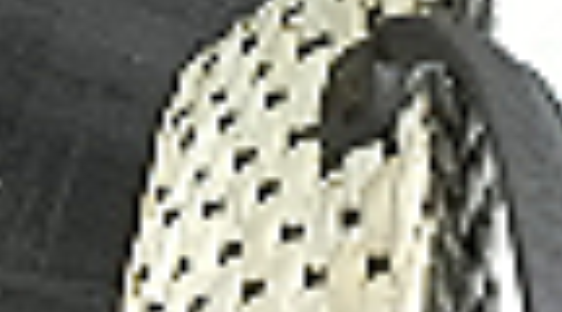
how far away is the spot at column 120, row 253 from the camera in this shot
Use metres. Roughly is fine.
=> approximately 0.81 m
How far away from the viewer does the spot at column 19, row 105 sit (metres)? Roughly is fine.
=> approximately 0.77 m
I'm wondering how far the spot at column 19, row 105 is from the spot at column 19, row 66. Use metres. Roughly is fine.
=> approximately 0.04 m
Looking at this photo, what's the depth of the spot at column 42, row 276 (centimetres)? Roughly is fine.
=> approximately 76 cm
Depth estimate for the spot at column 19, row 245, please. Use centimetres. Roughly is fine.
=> approximately 75 cm
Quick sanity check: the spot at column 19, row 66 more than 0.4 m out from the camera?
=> yep
